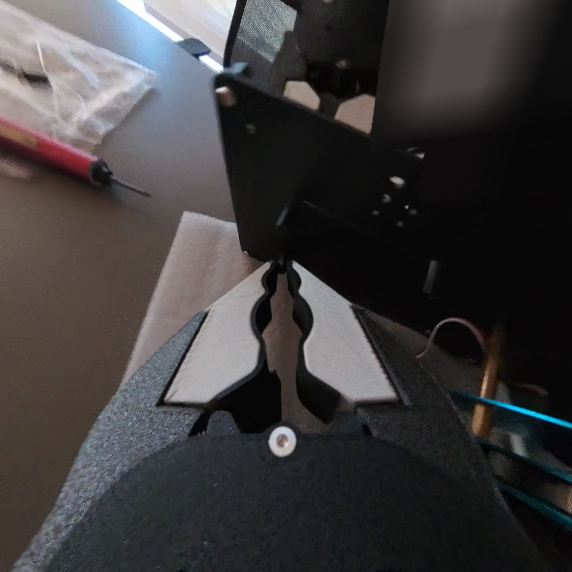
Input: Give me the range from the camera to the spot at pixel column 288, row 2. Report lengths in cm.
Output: 102.8
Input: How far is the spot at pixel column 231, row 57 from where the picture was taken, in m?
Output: 1.183
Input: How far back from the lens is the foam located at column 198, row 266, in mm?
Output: 178
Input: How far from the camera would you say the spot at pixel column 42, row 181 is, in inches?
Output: 6.9
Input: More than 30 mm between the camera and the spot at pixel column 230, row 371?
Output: Yes.
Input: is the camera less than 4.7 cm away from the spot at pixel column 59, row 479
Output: No.
